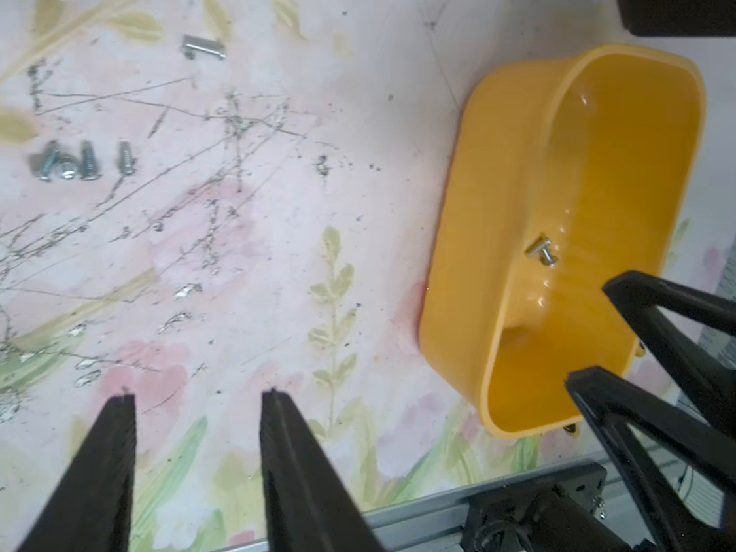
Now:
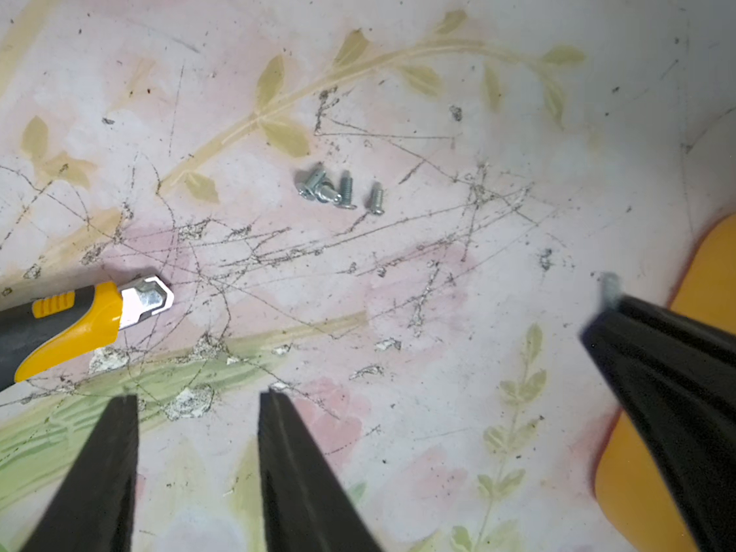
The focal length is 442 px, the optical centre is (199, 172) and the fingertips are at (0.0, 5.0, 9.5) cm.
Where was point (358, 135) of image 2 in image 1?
[86, 101]
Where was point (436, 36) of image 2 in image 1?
out of view
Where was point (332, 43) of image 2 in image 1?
[21, 14]
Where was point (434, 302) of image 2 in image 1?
[223, 237]
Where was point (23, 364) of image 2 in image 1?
out of view
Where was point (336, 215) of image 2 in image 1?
[90, 187]
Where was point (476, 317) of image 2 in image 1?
[269, 238]
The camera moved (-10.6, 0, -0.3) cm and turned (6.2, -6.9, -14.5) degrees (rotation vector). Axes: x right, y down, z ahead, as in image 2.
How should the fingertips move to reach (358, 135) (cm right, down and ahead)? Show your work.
Match in image 1: (86, 101)
Lens distortion: small
With the camera's turn undone = (86, 101) rotated by (-6.2, 6.9, 14.5) degrees = (156, 131)
Parallax in x = 156 - 358 = -202 px
Pixels from centre = 156 - 199 = -43 px
Depth = (focal length × move right - pixels from centre × move ahead) / parallax = (442 × (-10.6) - (-43) × (-0.3)) / (-202) = (-4685.2 - 12.9) / (-202) = -4698.1 / (-202) = 23.3 cm
Right of the camera = (x - centre x) × depth / focal length = (358 - 199) × 23.3 / 442 = 8.4 cm
Down from the camera = (y - centre y) × depth / focal length = (135 - 172) × 23.3 / 442 = -2.0 cm
From the fingertips = (right, down, depth) - fingertips = (8.4, -2.0, 23.3) - (0.0, 5.0, 9.5) = (8.4, -7.0, 13.8) cm
Is that point where the fingertips would close? no
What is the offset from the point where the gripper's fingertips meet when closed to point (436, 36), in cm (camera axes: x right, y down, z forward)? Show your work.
Match in image 1: out of view, so can't triangulate
Depth by eye ≈ 23.1 cm
Right of the camera ≈ 12.4 cm
Down from the camera ≈ -6.7 cm
From the fingertips = (right, down, depth) - fingertips = (12.4, -6.7, 23.1) - (0.0, 5.0, 9.5) = (12.4, -11.7, 13.6) cm
Is that point where the fingertips would close? no
